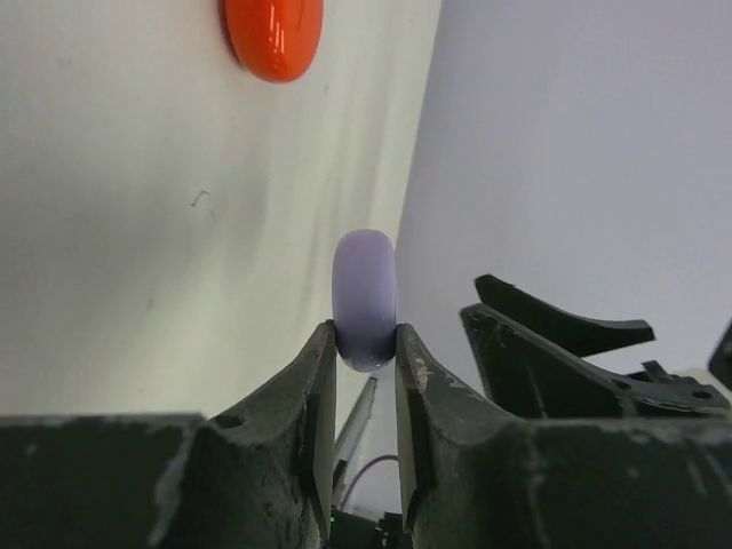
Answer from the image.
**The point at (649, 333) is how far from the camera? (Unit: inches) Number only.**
11.5

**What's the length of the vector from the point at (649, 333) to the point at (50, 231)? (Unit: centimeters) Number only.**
32.4

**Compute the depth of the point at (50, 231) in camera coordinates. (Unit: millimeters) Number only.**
97

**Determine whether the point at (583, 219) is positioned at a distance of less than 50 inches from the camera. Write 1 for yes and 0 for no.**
1

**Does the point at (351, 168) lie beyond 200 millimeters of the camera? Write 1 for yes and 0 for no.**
1

